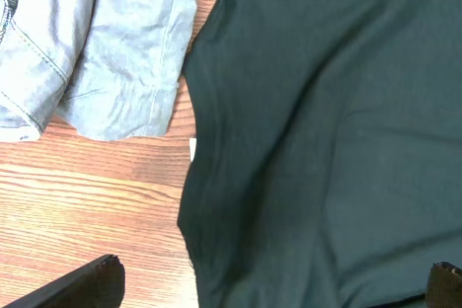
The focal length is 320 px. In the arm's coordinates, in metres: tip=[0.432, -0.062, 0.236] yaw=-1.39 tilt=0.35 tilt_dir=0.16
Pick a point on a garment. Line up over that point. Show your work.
Garment: pixel (391, 96)
Going straight down, the gripper lands at: (275, 167)
Offset right in the image: about 0.117 m
Offset up in the image: about 0.075 m
Image right, in the arm's axes = (cos(yaw), sin(yaw)) = (cos(-1.39), sin(-1.39)) = (0.180, -0.984)
Image up, in the arm's axes = (-sin(yaw), cos(yaw)) = (0.984, 0.180)
Move = offset right * image right + offset up * image up = 0.117 * (0.180, -0.984) + 0.075 * (0.984, 0.180) = (0.095, -0.102) m
Goal = tip + move = (0.432, -0.062) + (0.095, -0.102) = (0.527, -0.164) m
Distance to move = sqrt(0.095^2 + (-0.102)^2) = 0.139 m
Already lined up (within 0.02 m)? 0.139 >= 0.02, so no
